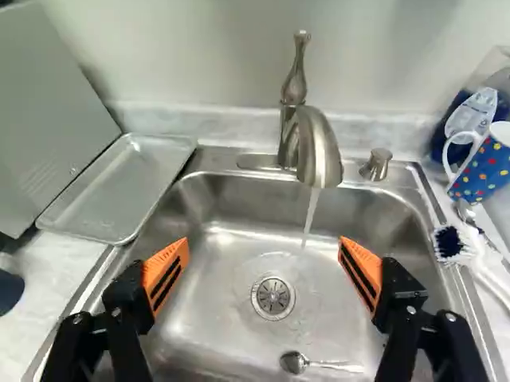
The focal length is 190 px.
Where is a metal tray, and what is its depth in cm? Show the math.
Pixel: (120, 191)
Edge pixels: (76, 236), (176, 137)
Apparent size = sqrt((176 - 76)^2 + (236 - 137)^2) = 141 px
Real size ≈ 32.0 cm
Depth = focal length * real size / apparent size = 190 * 32.0 / 141 = 43.1 cm
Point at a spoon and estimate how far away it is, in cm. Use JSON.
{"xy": [296, 363], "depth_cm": 40.3}
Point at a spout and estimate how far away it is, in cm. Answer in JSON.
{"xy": [319, 154], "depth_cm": 20.6}
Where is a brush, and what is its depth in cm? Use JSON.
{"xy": [458, 243], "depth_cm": 28.6}
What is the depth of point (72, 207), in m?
0.41
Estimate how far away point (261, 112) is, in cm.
46.4
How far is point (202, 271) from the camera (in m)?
0.53
